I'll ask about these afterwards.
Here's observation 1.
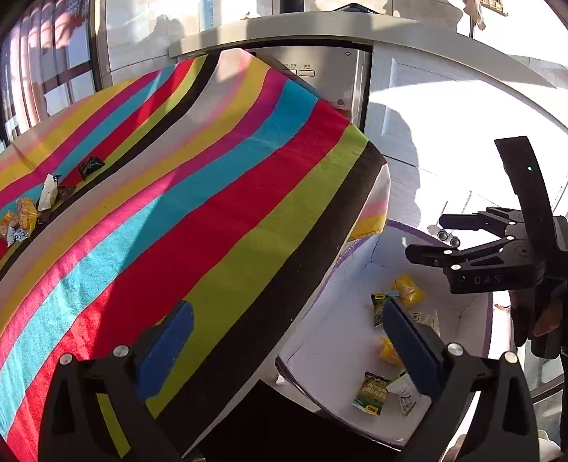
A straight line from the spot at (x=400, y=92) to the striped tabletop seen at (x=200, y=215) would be 16.3 inches long.
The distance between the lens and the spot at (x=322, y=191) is 9.4 inches.
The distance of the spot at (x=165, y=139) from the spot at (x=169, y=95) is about 6.1 inches.
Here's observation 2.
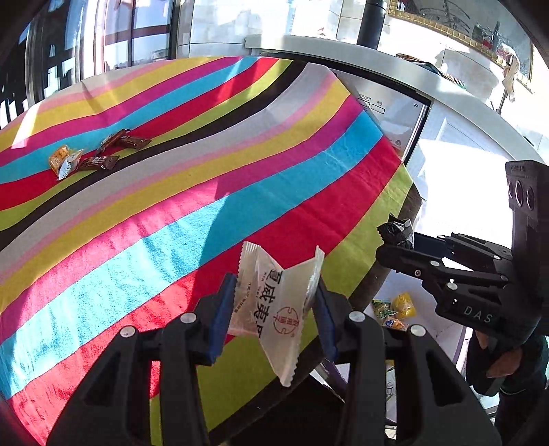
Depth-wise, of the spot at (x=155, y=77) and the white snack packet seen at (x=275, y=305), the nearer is the white snack packet seen at (x=275, y=305).
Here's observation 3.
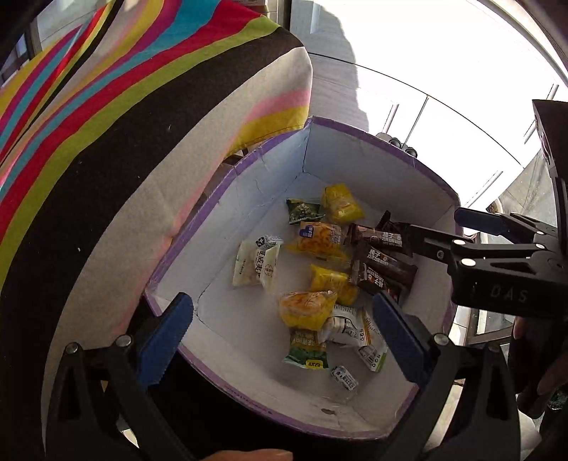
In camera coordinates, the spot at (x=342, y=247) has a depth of 11.0 inches.
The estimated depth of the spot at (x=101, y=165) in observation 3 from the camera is 2.9 inches.
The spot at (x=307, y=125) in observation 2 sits 15.6 inches from the camera.
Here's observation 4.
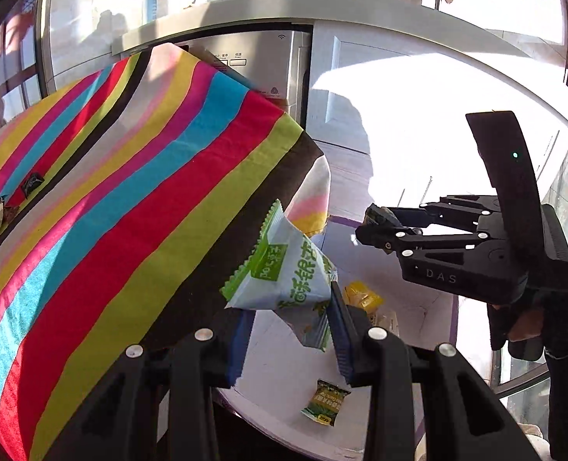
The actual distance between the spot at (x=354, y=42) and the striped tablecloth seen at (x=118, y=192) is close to 16.2 inches.
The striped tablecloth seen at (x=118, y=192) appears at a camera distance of 9.0 inches.
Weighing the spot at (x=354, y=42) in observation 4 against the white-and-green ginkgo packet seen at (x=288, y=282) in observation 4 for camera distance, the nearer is the white-and-green ginkgo packet seen at (x=288, y=282) in observation 4.
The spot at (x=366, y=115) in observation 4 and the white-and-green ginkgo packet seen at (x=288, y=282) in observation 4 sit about 15.1 inches from each other.
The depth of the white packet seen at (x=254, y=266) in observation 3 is 10.7 inches.
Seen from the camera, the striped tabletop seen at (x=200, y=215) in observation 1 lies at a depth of 8.3 inches.
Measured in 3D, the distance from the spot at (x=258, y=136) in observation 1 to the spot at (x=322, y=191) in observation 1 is 6.8 inches.
